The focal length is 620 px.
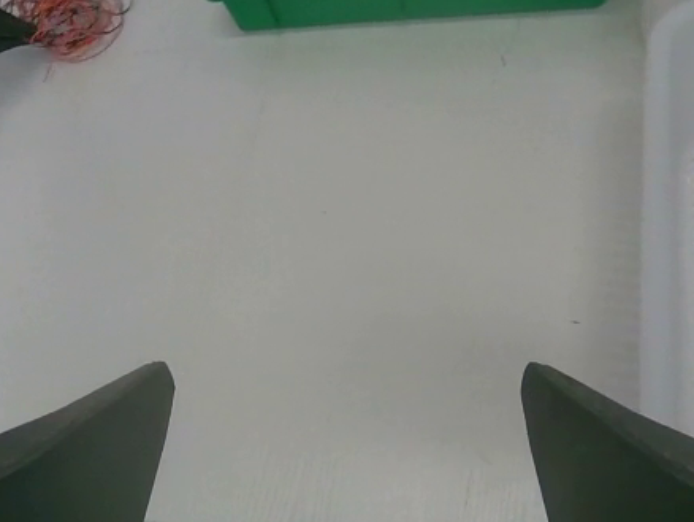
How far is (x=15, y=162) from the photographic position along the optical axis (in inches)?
25.15

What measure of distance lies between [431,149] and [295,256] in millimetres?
145

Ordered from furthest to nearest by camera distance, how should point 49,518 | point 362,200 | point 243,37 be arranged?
point 243,37 > point 362,200 > point 49,518

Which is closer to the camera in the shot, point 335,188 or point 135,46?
point 335,188

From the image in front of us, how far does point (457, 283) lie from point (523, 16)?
0.875 ft

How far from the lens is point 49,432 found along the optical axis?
94mm

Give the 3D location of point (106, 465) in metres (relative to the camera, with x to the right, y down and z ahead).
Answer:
(-0.044, 0.037, 0.109)

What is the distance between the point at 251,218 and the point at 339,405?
0.618 feet

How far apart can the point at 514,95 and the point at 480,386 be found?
0.254m

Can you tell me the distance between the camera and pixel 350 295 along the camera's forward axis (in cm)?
48.4

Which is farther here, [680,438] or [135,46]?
[135,46]

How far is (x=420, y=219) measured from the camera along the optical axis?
49.9 centimetres

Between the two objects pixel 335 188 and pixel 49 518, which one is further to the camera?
pixel 335 188

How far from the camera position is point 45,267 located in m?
0.567

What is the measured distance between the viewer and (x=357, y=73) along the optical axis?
1.934 feet

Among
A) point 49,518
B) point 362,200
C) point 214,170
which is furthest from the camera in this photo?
point 214,170

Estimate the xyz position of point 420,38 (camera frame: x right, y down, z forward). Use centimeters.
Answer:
(6.8, -20.7, 58.9)

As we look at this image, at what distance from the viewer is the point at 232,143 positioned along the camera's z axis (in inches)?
23.12

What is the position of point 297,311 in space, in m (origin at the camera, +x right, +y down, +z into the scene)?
(-0.040, 0.039, 0.490)

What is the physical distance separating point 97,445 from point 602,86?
0.512 metres

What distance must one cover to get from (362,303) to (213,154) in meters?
0.219

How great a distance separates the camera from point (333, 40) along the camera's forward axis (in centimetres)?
61.7

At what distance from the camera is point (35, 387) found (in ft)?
1.677
